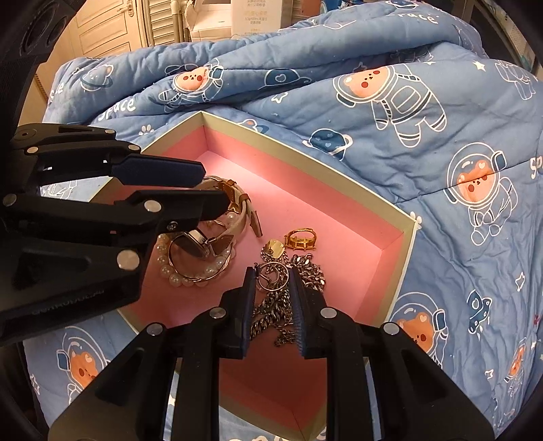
**Find the depth of the point at (x=211, y=253).
1. 2.4 inches
2. 5.2 inches
3. 24.9 inches
4. 11.4 inches**
2. 5.2 inches

**Distance from the point at (x=211, y=253) to the point at (x=200, y=181)?
1. 1.2 inches
2. 1.9 inches**
2. 1.9 inches

**Estimate the camera's range to the point at (x=388, y=329).
1. 2.5 inches
2. 4.1 inches**
1. 2.5 inches

